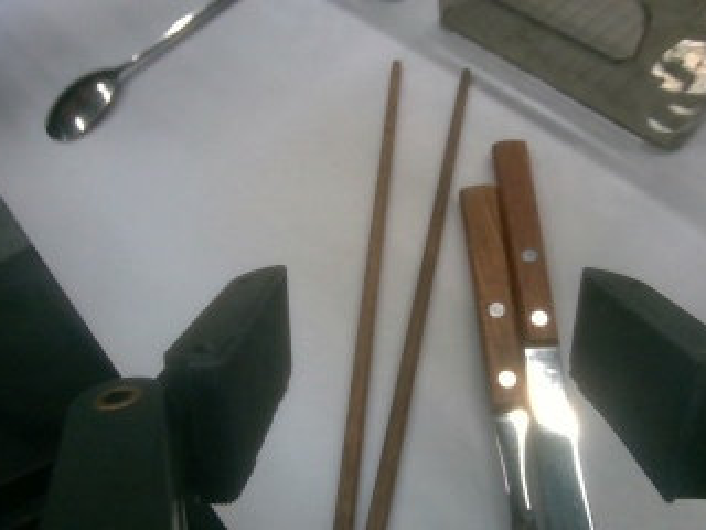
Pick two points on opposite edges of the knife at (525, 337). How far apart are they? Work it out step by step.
Physical span ≈ 2.7 cm
Endpoints: (485, 345), (556, 332)
Span in the image = √((556 − 485)² + (345 − 332)²) = 72 px
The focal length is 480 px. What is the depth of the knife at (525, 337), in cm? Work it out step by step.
Depth = focal length × physical span ÷ span in the image = 480 × 2.7 ÷ 72 = 18.0 cm
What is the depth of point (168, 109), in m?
0.27
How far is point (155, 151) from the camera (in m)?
0.25
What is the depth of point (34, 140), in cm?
26.6
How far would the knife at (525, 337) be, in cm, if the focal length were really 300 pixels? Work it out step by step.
Depth = focal length × physical span ÷ span in the image = 300 × 2.7 ÷ 72 = 11.2 cm
